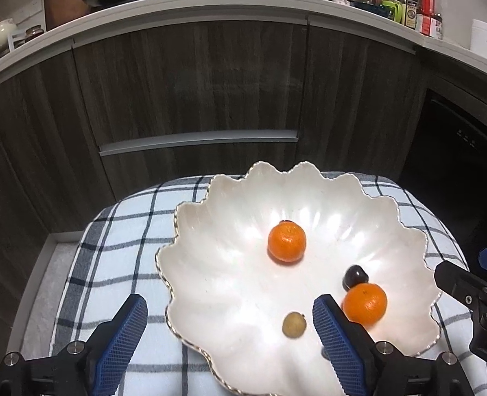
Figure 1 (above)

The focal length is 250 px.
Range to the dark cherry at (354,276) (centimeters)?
About 24.1 centimetres
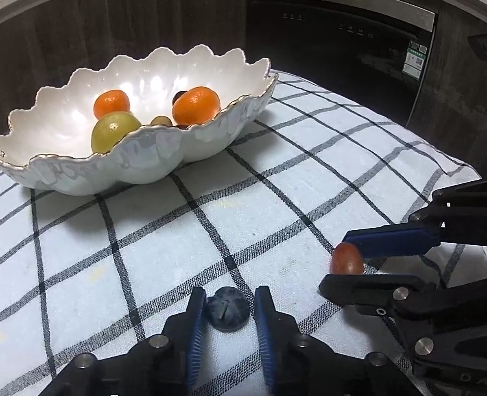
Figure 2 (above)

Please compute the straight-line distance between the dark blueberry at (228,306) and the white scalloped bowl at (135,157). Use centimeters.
About 9.3 centimetres
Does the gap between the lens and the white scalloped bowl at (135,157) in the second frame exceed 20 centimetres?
No
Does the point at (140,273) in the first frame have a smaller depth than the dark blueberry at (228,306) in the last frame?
No
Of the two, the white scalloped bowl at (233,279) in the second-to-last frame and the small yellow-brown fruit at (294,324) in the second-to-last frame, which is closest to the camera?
The small yellow-brown fruit
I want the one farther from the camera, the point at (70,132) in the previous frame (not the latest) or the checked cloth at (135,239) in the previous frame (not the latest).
The point at (70,132) in the previous frame (not the latest)
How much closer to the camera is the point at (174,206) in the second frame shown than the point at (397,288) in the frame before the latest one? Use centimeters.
5.6 centimetres
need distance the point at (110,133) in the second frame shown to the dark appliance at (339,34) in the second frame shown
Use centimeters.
About 61.1 centimetres
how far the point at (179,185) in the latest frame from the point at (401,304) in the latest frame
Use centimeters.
About 16.7 centimetres
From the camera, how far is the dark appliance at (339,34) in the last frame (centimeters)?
About 50.8 centimetres
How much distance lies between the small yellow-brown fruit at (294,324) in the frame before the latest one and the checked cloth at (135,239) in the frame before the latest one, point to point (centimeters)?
About 22.2 centimetres
